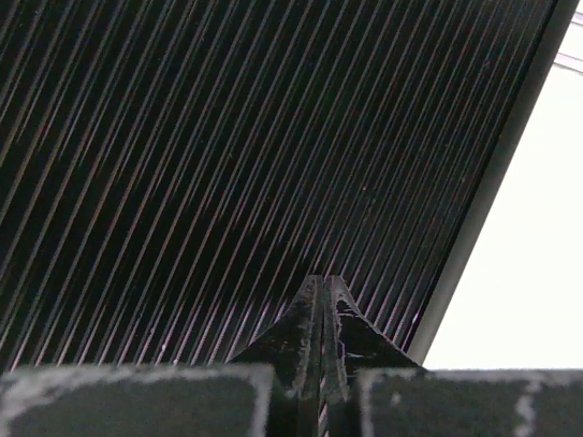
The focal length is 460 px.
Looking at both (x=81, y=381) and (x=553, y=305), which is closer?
(x=81, y=381)

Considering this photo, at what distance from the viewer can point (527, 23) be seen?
17.1cm

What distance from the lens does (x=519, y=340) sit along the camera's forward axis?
26.6 centimetres

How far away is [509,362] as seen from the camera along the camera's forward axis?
0.266 m

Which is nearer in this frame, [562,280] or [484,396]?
[484,396]

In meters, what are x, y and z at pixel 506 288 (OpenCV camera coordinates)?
(0.125, 0.041, 0.258)

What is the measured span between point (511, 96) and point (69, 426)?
7.24 inches

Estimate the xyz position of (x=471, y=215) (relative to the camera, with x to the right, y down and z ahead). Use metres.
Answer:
(0.071, -0.001, 0.175)

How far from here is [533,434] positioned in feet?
0.095

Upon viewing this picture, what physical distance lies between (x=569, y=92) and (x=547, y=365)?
16.7 centimetres

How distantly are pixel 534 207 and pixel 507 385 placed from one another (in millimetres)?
257

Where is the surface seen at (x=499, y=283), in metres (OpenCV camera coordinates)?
(0.120, 0.038, 0.256)

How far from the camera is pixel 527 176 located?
0.251 meters

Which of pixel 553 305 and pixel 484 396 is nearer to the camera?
pixel 484 396

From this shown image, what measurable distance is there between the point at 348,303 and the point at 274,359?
38mm

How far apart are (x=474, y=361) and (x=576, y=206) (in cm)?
11.2

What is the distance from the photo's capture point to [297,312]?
108 millimetres

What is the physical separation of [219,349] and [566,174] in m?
0.224

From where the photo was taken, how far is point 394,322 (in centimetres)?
17.4

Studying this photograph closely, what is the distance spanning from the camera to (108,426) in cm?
3.2

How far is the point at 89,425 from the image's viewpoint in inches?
1.27
